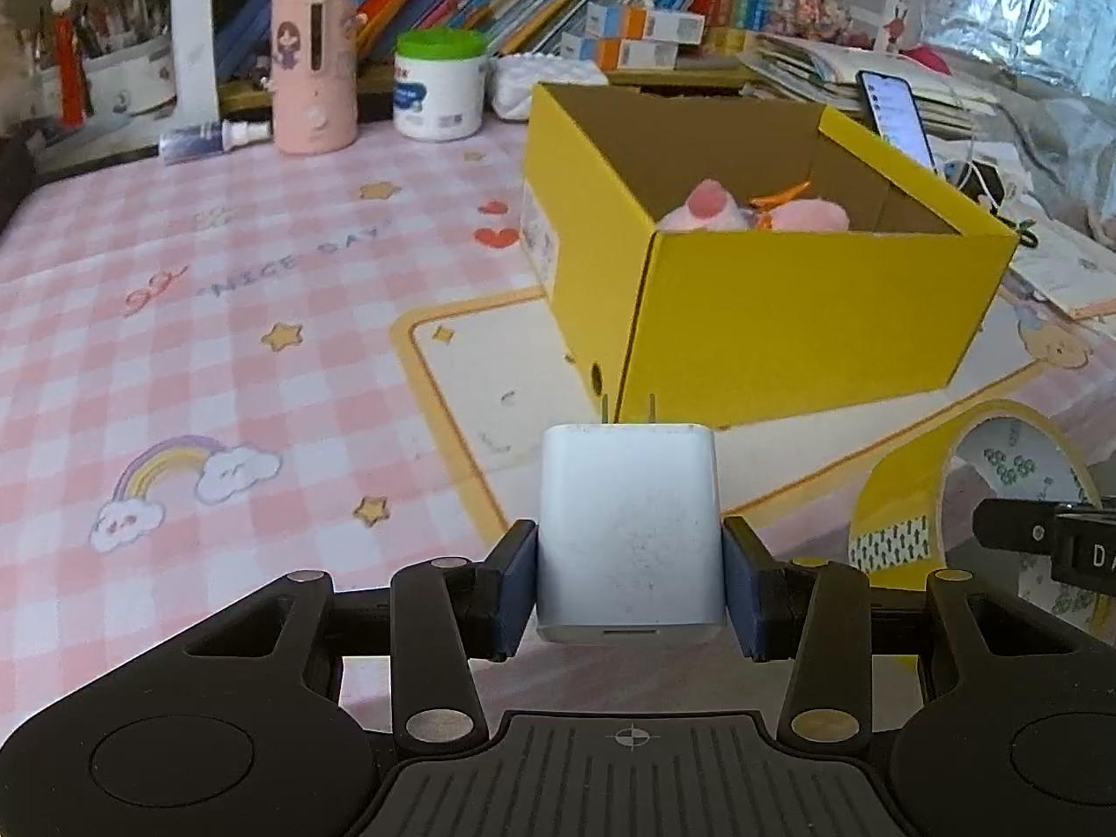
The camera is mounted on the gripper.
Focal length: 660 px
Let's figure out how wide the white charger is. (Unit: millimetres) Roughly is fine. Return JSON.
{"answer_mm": 39}

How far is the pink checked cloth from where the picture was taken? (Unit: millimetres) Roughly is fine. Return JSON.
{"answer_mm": 328}

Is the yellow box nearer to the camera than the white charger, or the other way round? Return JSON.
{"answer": "white charger"}

